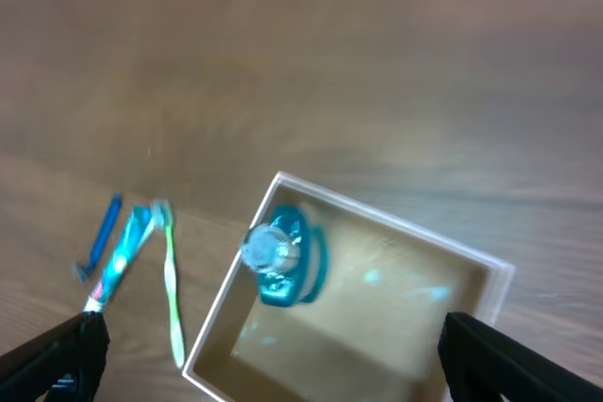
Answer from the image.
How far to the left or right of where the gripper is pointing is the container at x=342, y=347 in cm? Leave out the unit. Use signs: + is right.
7.3

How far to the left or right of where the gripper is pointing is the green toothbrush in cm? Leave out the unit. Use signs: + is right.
-13.8

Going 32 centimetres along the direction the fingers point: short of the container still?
no

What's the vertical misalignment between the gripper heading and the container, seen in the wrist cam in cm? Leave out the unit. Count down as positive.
21.4

